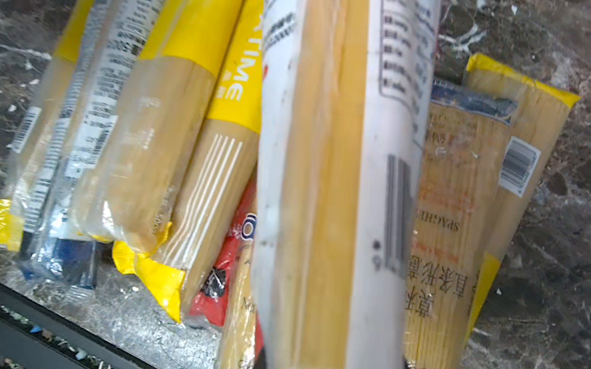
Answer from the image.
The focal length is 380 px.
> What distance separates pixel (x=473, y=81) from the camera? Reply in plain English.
Looking through the camera, pixel (x=473, y=81) is about 30.2 cm away.
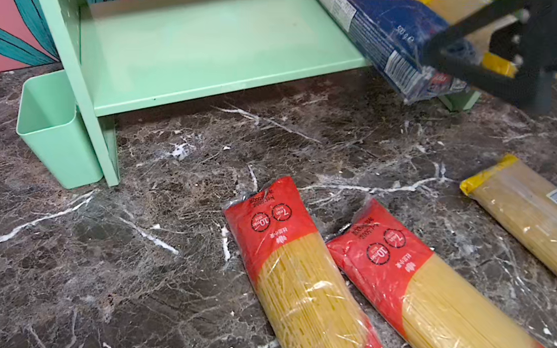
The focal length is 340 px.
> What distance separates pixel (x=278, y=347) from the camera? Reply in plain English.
Looking through the camera, pixel (x=278, y=347) is about 32.2 cm away.
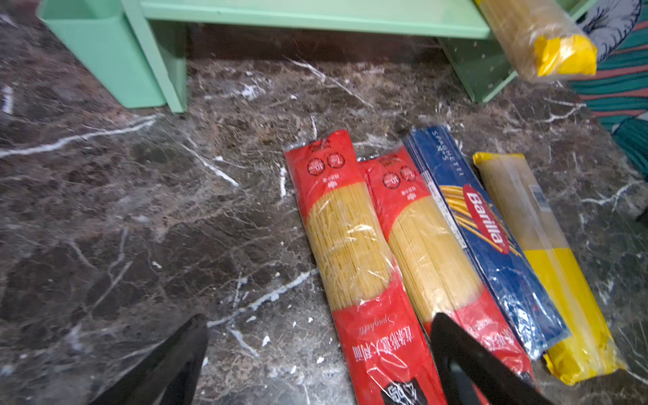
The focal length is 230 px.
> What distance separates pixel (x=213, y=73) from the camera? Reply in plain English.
Looking through the camera, pixel (x=213, y=73) is about 33.1 cm away.
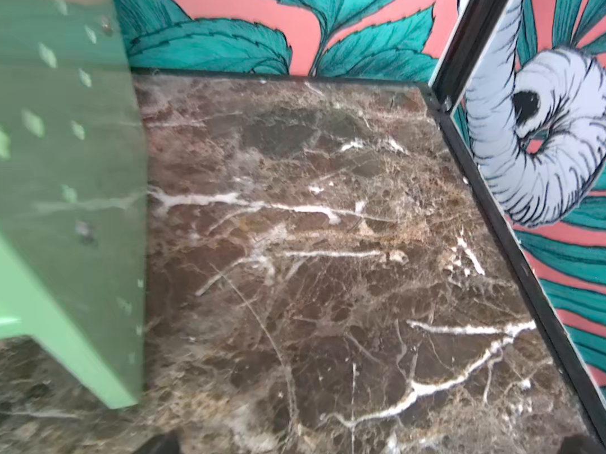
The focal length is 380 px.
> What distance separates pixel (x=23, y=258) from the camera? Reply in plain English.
Looking through the camera, pixel (x=23, y=258) is about 11.2 cm away.
